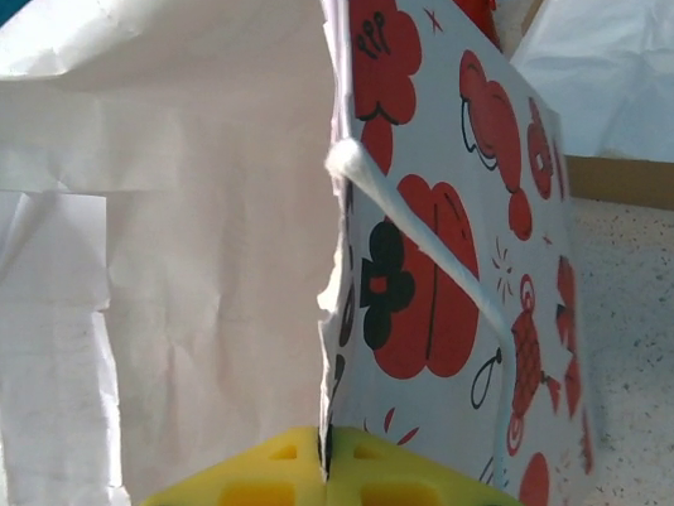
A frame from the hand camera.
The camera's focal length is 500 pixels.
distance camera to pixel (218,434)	210 mm
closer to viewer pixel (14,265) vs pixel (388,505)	pixel (388,505)
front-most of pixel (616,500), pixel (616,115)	pixel (616,500)
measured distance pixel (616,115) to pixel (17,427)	429 mm
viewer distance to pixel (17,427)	163 mm
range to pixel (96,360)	184 mm
